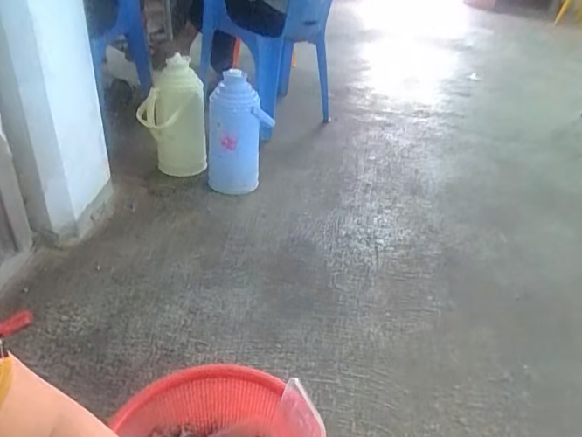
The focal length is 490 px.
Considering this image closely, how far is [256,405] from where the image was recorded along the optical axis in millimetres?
829

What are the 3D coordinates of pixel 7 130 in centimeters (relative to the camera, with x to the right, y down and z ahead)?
(-62.9, -19.5, 107.5)

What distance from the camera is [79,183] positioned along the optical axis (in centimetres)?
129.7

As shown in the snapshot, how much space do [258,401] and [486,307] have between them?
66.2 centimetres

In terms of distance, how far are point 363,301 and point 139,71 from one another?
56.67 inches

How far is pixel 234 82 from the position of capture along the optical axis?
1418mm

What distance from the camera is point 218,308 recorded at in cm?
113.0

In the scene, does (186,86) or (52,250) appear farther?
(186,86)

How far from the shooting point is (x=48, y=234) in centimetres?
123.3

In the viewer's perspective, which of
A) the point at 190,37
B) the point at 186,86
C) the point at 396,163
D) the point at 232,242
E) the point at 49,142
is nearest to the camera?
the point at 49,142

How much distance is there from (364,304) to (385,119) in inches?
49.29

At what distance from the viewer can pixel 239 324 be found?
3.568 feet

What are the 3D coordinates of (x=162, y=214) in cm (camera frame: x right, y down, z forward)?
(-40.2, -1.2, 151.5)

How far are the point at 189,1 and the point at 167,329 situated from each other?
5.310 feet

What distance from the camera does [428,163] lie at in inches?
73.91

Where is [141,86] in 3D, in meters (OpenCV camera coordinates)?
(-0.647, -0.567, 2.093)

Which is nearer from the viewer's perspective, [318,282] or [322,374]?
[322,374]

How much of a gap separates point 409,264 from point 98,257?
82.1 cm

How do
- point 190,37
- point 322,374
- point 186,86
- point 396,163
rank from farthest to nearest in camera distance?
point 190,37, point 396,163, point 186,86, point 322,374

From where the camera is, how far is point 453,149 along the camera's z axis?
2.022 metres

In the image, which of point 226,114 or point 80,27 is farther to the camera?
point 226,114

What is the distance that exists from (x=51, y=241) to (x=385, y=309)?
863mm

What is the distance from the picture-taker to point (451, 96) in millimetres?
2508
